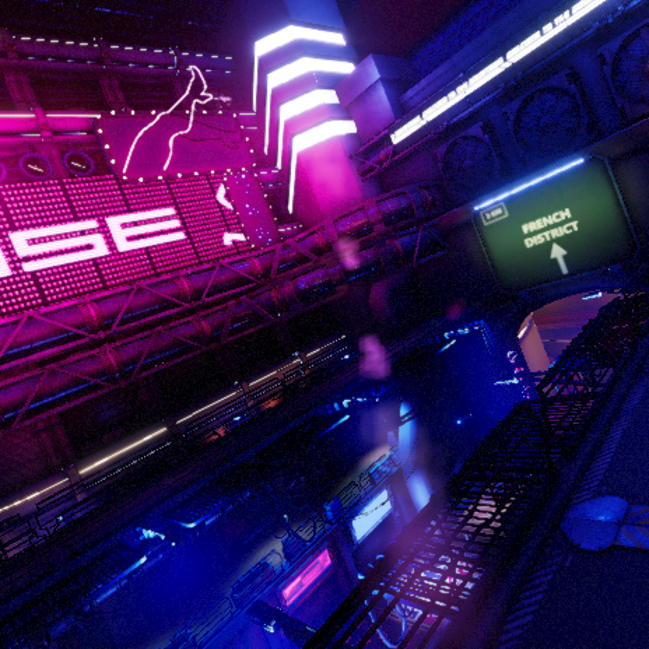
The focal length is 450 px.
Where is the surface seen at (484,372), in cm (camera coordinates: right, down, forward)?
(1090, 317, 2956)

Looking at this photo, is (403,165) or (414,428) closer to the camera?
(414,428)

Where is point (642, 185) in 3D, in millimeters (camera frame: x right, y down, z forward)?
(15083, -6592, 19601)

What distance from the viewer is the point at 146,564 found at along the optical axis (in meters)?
15.9

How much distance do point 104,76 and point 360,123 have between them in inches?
670

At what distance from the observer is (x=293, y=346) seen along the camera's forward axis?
33450mm

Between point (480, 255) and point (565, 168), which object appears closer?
point (565, 168)

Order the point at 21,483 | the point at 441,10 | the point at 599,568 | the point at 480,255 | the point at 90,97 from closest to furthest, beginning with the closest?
1. the point at 599,568
2. the point at 21,483
3. the point at 480,255
4. the point at 90,97
5. the point at 441,10

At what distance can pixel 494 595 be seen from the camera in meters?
5.03

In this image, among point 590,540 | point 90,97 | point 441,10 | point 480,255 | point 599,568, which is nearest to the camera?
point 599,568

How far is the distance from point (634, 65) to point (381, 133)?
1509 cm

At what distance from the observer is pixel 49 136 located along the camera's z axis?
25.8 metres

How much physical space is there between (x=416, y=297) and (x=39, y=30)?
34.2m

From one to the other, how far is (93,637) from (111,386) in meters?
13.1

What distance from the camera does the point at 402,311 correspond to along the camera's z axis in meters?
28.4

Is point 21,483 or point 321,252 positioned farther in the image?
point 321,252

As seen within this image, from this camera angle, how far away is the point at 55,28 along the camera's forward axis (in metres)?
33.9

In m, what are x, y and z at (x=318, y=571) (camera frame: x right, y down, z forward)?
(-0.17, 12.85, 24.41)

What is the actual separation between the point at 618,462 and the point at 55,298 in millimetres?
25116

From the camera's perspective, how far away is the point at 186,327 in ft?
85.1

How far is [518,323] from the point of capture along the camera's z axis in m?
29.7

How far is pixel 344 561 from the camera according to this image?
84.1 feet

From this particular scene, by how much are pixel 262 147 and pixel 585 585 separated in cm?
3600
